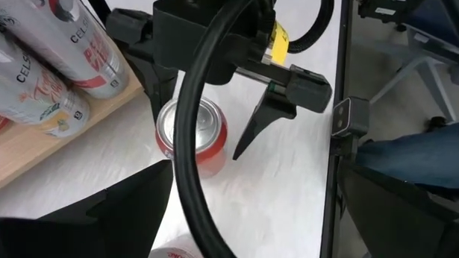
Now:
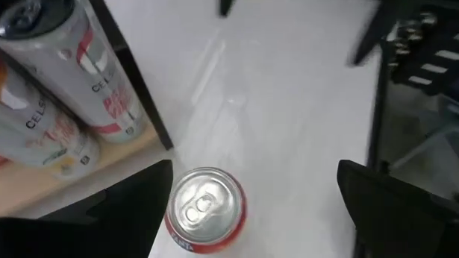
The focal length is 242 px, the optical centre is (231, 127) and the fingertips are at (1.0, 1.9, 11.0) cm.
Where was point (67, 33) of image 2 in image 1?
out of view
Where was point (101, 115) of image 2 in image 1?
[84, 69]
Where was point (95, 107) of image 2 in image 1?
[77, 60]
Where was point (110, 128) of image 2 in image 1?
[95, 82]
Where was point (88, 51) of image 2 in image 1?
out of view
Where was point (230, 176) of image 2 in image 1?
[209, 99]
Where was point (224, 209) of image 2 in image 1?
[206, 124]
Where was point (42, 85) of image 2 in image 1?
[21, 40]
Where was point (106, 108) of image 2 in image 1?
[87, 60]
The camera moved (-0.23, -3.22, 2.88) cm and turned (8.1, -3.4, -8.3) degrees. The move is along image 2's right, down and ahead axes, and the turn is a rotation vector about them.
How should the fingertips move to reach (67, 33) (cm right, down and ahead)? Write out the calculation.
In image 1: out of view, so can't triangulate
Depth ≈ 15.1 cm
Right of the camera ≈ -10.4 cm
Down from the camera ≈ -5.9 cm
Offset = (right, down, depth) - fingertips = (-10.4, -5.9, 15.1) - (1.0, 1.9, 11.0) = (-11.4, -7.8, 4.1) cm
Between the fingers? no
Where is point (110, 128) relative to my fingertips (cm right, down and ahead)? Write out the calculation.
In image 1: (95, 82)
Lens distortion: small
With the camera's turn undone = (95, 82) rotated by (-8.1, 3.4, 8.3) degrees = (121, 100)
Disparity in y = 100 - 128 = -28 px
Pixels from centre = 100 - 127 = -27 px
Depth = (focal length * move down - pixels from centre * move ahead) / disparity = (242 * (-3.22) - (-27) * 2.88) / (-28) = (-779.24 - (-77.76)) / (-28) = -701.48 / (-28) = 25.1 cm
Right of the camera = (x - centre x) * depth / focal length = (110 - 231) * 25.1 / 242 = -12.6 cm
Down from the camera = (y - centre y) * depth / focal length = (128 - 127) * 25.1 / 242 = 0.1 cm
Offset = (right, down, depth) - fingertips = (-12.6, 0.1, 25.1) - (1.0, 1.9, 11.0) = (-13.6, -1.8, 14.1) cm
Between the fingers? no
